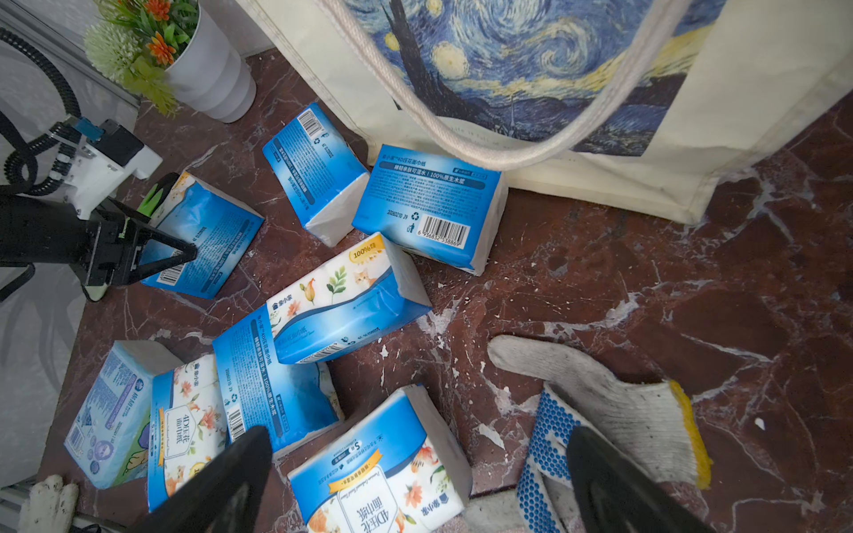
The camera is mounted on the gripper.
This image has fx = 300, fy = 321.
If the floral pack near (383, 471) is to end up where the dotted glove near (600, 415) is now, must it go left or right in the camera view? Right
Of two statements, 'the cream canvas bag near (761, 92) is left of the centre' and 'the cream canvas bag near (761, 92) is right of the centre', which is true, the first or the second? The second
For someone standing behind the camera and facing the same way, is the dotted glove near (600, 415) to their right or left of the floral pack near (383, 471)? Right
